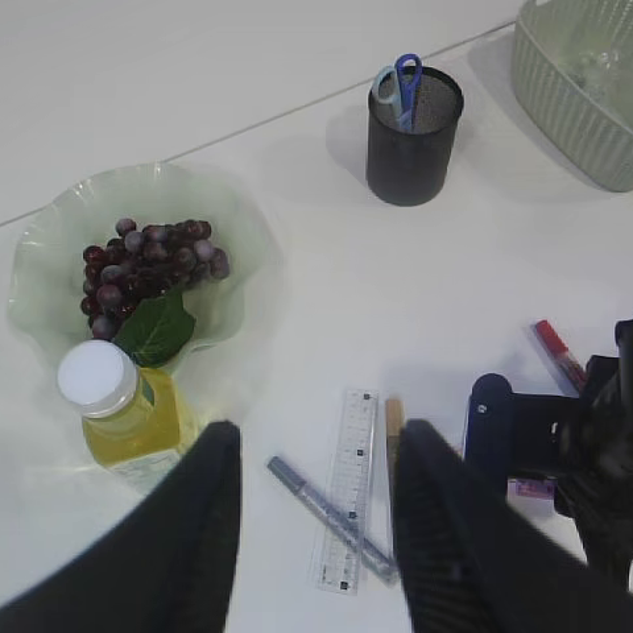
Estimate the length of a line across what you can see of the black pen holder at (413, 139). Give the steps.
Physical size ≈ 10.3 cm
Edge pixels: (413, 205), (416, 94)
Size in the image = √((416 - 413)² + (205 - 94)²) = 111 px
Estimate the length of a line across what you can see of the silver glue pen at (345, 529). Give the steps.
Physical size ≈ 13.0 cm
Edge pixels: (271, 458), (396, 578)
Size in the image = √((396 - 271)² + (578 - 458)²) = 173 px
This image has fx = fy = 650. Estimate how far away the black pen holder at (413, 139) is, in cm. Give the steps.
Depth = focal length · physical size / size in the image = 650 · 10.3 / 111 = 60.3 cm
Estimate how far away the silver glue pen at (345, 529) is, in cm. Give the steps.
Depth = focal length · physical size / size in the image = 650 · 13.0 / 173 = 48.8 cm
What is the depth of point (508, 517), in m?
0.09
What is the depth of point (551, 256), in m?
0.60
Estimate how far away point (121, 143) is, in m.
0.70
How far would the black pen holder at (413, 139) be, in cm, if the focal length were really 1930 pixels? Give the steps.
Depth = focal length · physical size / size in the image = 1930 · 10.3 / 111 = 179.1 cm
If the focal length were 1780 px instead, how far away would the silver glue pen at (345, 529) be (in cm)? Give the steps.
Depth = focal length · physical size / size in the image = 1780 · 13.0 / 173 = 133.8 cm
